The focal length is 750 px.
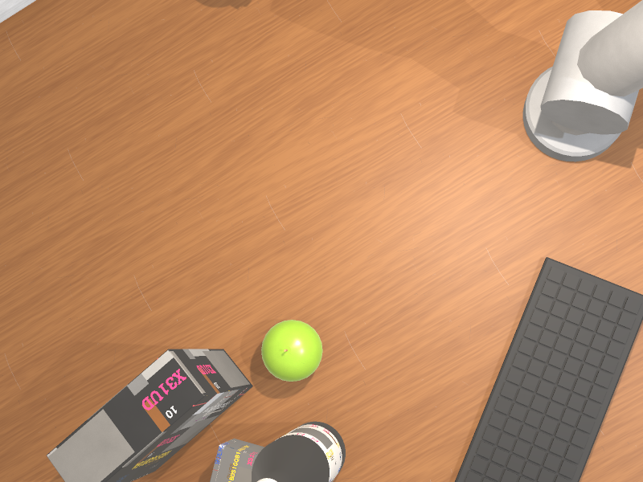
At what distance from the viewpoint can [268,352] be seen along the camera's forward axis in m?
0.903

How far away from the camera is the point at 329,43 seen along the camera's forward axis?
3.331 feet

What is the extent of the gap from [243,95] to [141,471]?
1.648 ft

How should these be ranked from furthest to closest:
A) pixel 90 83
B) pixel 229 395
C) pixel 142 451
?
1. pixel 90 83
2. pixel 229 395
3. pixel 142 451

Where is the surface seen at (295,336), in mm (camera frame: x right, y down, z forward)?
(-31, 115, 898)

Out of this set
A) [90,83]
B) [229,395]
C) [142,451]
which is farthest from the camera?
[90,83]

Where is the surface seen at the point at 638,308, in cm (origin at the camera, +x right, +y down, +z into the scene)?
(37.9, 8.1, 89.3)

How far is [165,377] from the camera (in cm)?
76.5

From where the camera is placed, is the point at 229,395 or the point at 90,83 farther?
the point at 90,83

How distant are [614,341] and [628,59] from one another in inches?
14.23

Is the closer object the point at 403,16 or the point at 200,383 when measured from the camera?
the point at 200,383

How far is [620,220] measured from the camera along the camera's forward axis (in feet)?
3.042

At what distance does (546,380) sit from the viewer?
900 mm

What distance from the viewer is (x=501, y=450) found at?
0.893 m

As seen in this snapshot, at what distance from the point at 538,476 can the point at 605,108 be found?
1.419ft

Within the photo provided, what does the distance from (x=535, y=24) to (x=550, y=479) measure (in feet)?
1.877

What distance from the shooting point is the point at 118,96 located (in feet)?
3.441

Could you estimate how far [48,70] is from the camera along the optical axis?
42.14 inches

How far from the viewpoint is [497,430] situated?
0.900 metres

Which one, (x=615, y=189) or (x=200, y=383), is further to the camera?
(x=615, y=189)

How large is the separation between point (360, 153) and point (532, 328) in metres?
0.311

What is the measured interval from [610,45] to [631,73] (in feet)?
0.109

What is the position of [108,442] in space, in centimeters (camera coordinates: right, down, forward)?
(-21.7, 20.6, 76.4)
